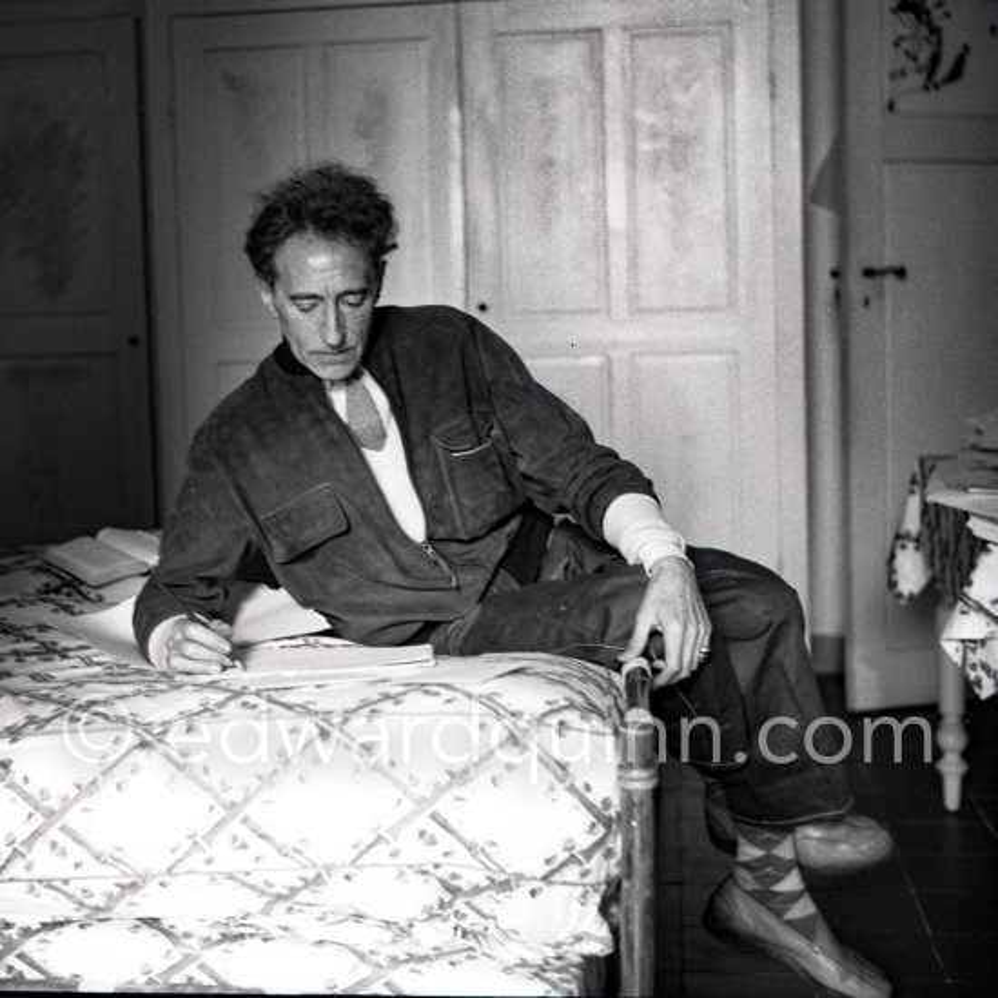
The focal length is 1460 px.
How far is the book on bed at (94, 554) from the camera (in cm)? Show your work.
Endpoints: (50, 563), (158, 534)
Actual size ≈ 21.0 cm
Size in the image = √((158 - 50)² + (563 - 534)²) = 112 px
Depth = focal length × actual size / size in the image = 1460 × 21.0 / 112 = 273.8 cm
